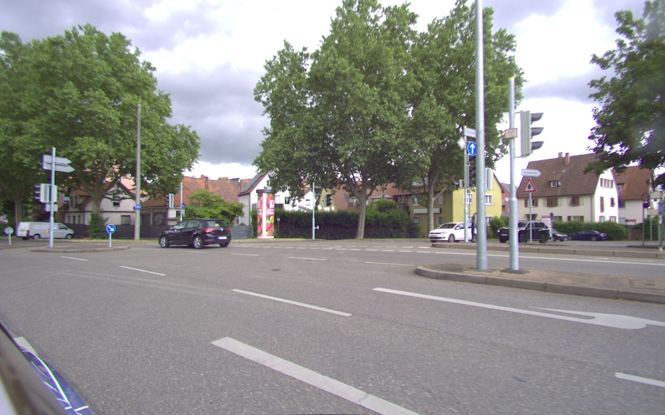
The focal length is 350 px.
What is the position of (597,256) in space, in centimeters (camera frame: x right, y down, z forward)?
(806, 146, 1031)

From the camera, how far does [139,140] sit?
1181 inches

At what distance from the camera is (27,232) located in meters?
35.7

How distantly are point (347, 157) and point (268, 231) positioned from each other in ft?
28.4

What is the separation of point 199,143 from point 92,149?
40.9ft

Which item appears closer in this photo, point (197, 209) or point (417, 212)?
point (197, 209)

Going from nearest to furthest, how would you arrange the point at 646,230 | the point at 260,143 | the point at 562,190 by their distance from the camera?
the point at 260,143, the point at 646,230, the point at 562,190

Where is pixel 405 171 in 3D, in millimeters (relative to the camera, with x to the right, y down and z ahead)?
(7194, -3139, 31800)

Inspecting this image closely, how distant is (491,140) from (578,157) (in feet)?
127

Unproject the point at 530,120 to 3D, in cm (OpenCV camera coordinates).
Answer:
(412, -169, 701)

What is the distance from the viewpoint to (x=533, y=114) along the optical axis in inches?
278

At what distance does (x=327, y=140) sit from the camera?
28.8 m

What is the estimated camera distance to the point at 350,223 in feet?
130

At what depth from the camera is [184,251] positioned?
1510cm

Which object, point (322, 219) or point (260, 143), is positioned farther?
point (322, 219)

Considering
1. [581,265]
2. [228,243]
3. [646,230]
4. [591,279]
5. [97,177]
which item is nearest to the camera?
[591,279]

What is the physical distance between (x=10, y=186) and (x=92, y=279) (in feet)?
141

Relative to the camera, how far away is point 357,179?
36.2m

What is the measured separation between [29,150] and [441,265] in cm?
3211

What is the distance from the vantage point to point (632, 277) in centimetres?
630

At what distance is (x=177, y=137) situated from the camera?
122 ft

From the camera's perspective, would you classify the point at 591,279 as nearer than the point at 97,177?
Yes

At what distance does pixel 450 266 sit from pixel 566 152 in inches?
2355
